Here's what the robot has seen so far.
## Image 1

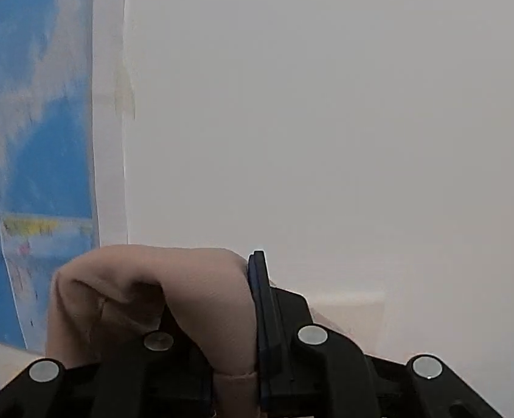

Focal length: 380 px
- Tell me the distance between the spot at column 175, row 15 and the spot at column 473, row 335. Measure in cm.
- Close to 52 centimetres.
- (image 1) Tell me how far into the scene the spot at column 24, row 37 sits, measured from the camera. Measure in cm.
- Close to 30 centimetres.
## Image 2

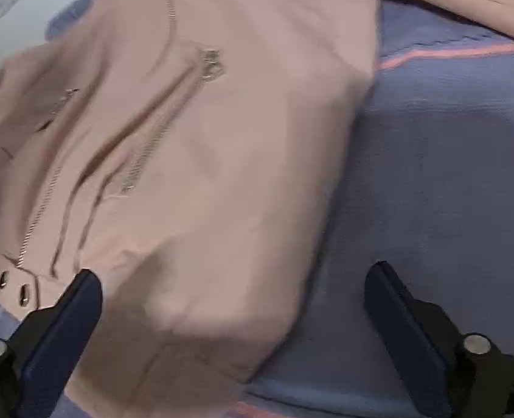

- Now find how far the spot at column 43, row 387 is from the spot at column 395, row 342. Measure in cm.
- About 8 centimetres, straight-line.
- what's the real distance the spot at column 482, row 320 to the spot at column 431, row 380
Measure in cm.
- It comes to 3 centimetres.
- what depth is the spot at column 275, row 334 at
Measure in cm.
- Roughly 11 centimetres.
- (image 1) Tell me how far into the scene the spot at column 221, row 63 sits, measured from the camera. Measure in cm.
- Estimated at 32 centimetres.
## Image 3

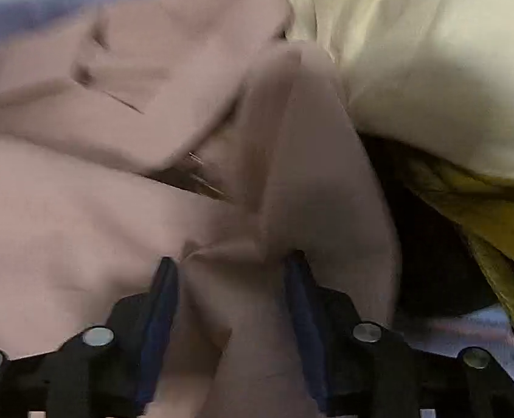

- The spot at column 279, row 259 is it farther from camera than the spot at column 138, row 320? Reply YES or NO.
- YES
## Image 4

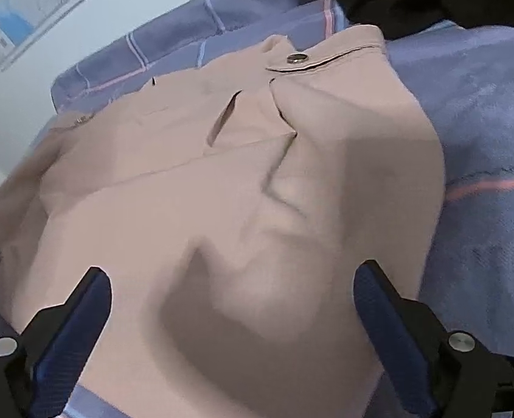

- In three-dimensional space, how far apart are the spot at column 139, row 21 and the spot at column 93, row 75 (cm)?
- Roughly 15 centimetres in a straight line.
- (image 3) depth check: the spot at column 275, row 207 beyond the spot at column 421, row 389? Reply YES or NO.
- YES
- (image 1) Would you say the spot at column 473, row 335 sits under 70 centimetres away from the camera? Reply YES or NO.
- YES
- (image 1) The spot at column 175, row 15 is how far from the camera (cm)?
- The depth is 30 centimetres.
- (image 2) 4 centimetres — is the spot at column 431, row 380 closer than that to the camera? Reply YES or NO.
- NO
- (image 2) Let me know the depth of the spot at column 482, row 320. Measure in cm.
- Maybe 9 centimetres.
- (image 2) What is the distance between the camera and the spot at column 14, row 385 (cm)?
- Maybe 6 centimetres.
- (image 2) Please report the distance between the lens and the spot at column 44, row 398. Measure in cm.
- Estimated at 6 centimetres.
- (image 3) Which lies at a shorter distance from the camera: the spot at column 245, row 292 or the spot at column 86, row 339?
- The spot at column 86, row 339, I think.
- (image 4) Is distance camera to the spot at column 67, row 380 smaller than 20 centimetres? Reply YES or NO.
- YES
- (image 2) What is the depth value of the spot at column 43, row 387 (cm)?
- It's about 7 centimetres away.
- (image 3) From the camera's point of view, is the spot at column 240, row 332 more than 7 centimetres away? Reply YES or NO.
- YES
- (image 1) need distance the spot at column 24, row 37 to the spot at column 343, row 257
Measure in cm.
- That's roughly 40 centimetres.
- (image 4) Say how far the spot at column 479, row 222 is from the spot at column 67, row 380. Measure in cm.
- It comes to 16 centimetres.
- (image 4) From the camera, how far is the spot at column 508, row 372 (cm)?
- 7 centimetres or so.
